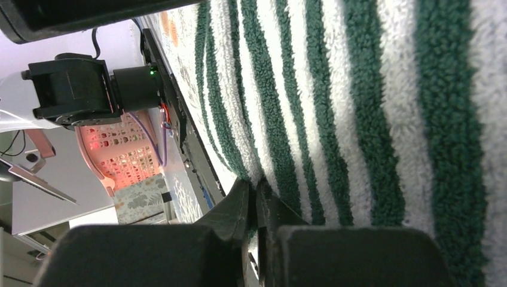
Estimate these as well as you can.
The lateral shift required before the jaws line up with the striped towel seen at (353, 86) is 2.6 cm right.
